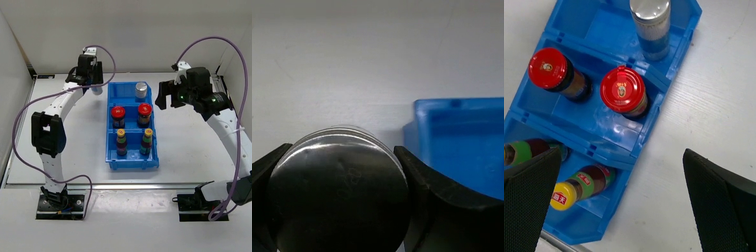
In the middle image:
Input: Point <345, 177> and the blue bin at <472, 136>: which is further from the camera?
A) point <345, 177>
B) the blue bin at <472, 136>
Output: B) the blue bin at <472, 136>
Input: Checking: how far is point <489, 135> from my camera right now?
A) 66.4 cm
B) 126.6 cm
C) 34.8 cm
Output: C) 34.8 cm
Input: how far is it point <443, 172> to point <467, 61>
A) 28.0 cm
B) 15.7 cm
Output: B) 15.7 cm
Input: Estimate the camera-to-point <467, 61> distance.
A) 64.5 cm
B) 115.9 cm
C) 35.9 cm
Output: C) 35.9 cm
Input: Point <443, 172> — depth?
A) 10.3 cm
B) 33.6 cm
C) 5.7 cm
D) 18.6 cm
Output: B) 33.6 cm
